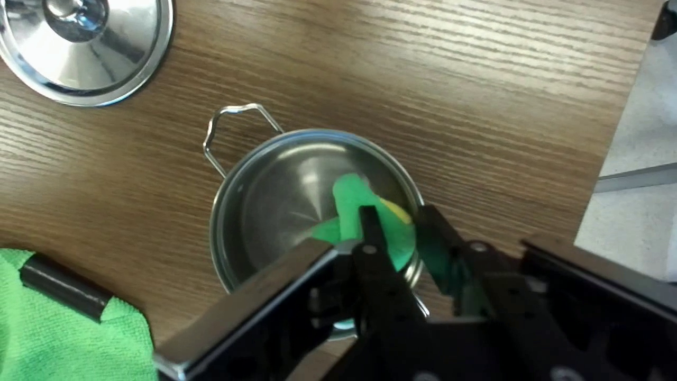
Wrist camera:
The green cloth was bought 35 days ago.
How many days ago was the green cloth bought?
The green cloth was bought 35 days ago.

distance camera the surface at x=183, y=50
Roughly is fine. Reply in plain English.
That's 200 mm.

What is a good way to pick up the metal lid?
Grip its central knob.

What is the Euclidean distance between the pot at x=275, y=211 and the surface at x=268, y=164? Roughly is fine. Reply in plain English.
I get 24 mm.

Can you tell how much farther the camera is from the surface at x=146, y=276 than from the surface at x=268, y=164? Roughly is fine. Reply in plain English.
It's 30 mm farther away.

depth from camera for the pot at x=275, y=211
Roughly is fine. Reply in plain English.
196 mm or so.

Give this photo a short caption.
Gripper over a steel pot

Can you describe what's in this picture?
A black robotic gripper is over an open steel pot with green and yellow items in it, on a wooden surface with a metal lid and a green cloth nearby.

